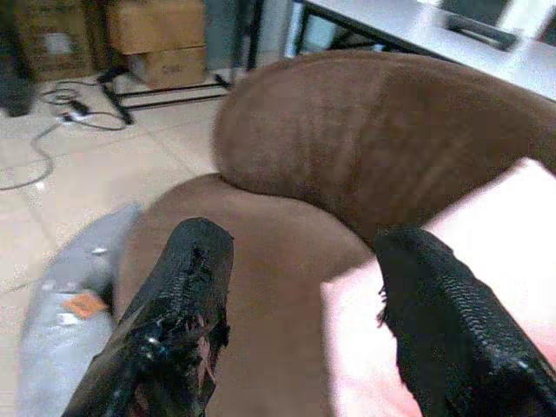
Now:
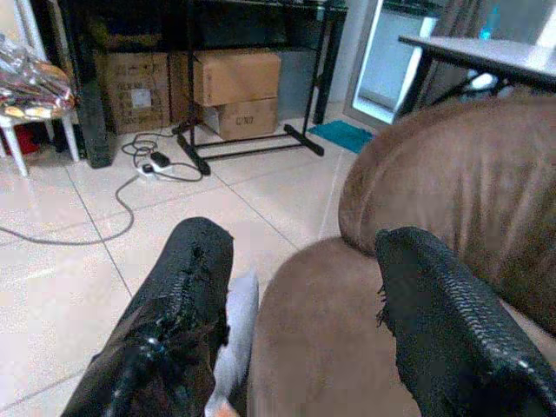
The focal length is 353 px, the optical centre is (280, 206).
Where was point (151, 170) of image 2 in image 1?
[70, 119]
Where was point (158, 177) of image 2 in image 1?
[78, 126]
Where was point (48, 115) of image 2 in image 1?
out of view
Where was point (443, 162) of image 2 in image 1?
[283, 105]
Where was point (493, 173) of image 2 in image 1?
[323, 115]
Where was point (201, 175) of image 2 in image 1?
[125, 124]
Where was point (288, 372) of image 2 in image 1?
[137, 269]
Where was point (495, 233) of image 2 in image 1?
[328, 164]
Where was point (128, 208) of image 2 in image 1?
[46, 155]
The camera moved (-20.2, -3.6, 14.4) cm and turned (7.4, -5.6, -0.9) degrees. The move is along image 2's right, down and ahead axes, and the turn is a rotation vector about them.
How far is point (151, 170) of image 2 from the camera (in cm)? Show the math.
Same point in image 1: (70, 119)
Lens distortion: small
Corrected for the turn = (70, 119) rotated by (-7.4, 5.6, 0.9) degrees = (119, 166)
Disparity in x = 119 - 151 = -32 px
Pixels from centre = 119 - 280 = -161 px
Depth = (focal length * move right - pixels from centre * move ahead) / disparity = (353 * (-20.2) - (-161) * 14.4) / (-32) = (-7130.6 - (-2318.4)) / (-32) = -4812.2 / (-32) = 150.4 cm
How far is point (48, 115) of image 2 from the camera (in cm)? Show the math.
Same point in image 1: out of view, so can't triangulate
Depth by eye: about 128.4 cm
